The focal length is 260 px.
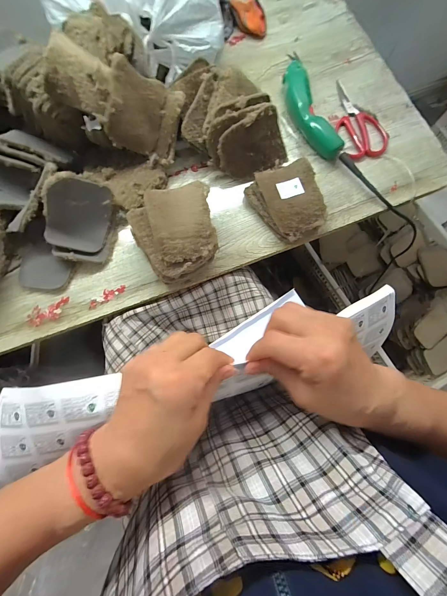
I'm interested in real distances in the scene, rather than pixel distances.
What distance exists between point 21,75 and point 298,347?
52.8 cm

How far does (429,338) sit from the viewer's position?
0.73 meters

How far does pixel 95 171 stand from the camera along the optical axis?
0.45 metres

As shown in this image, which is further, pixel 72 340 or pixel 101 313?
pixel 72 340

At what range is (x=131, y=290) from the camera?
441 mm

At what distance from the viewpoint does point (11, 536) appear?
164mm

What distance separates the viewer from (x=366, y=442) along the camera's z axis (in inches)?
8.10

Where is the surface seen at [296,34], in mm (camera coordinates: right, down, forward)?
(165, -591, 574)

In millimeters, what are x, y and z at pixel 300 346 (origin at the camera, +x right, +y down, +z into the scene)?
(57, 36, 189)

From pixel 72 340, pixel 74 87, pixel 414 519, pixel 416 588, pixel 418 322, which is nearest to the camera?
pixel 416 588

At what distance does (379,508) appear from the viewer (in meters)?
0.16

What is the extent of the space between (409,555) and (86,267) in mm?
502

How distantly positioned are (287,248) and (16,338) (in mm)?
489

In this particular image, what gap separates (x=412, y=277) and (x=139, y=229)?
88.7 centimetres

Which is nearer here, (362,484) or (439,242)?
(362,484)

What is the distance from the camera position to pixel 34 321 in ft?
1.42

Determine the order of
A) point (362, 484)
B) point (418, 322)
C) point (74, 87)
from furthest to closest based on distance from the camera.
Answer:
point (418, 322)
point (74, 87)
point (362, 484)

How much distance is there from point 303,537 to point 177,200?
0.41 metres

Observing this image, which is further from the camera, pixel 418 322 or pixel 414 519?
pixel 418 322

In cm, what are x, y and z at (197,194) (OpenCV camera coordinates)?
(-4.1, -16.4, 40.6)

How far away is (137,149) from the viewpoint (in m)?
0.45

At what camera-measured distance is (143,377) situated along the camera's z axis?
0.586 ft

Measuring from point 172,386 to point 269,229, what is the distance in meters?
0.37
